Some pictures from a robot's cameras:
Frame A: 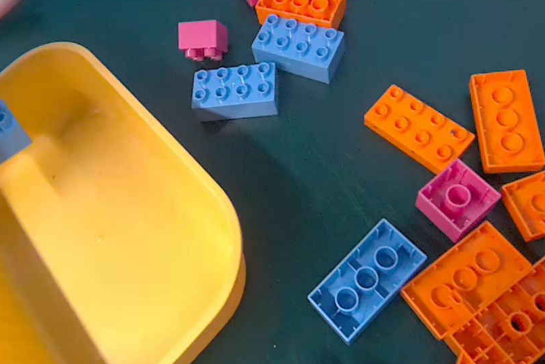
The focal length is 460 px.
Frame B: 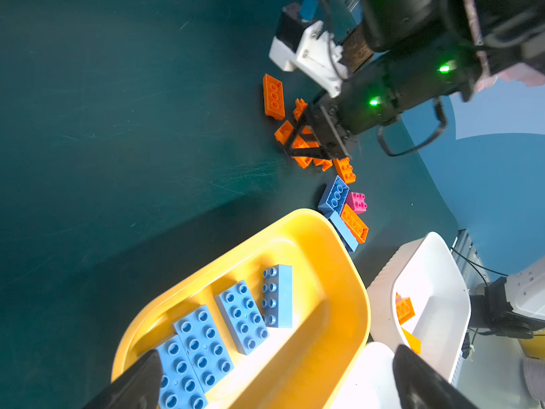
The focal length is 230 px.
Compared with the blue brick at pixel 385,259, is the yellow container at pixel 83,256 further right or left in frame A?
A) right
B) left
B
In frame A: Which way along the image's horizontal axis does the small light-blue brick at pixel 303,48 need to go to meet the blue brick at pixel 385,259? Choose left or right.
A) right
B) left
A
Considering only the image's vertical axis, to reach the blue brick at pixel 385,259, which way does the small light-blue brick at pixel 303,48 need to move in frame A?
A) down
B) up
A
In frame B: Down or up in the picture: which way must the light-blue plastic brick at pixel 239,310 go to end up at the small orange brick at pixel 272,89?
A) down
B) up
B
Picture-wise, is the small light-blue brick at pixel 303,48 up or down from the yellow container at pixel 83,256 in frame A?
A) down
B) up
B
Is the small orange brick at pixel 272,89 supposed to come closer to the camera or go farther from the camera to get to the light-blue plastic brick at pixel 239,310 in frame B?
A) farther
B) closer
B
